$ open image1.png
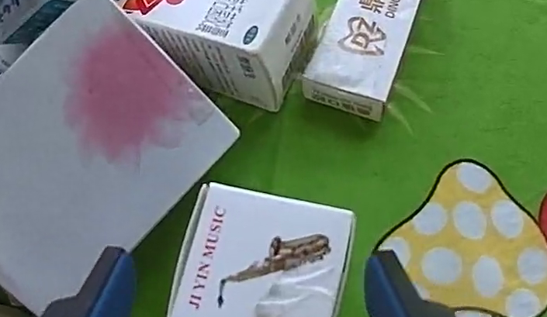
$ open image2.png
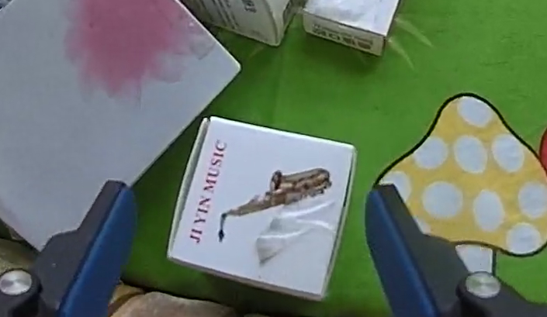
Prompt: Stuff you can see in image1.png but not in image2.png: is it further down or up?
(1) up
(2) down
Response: (1)

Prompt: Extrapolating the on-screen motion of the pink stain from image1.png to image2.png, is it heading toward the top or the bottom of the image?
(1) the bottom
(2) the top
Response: (2)

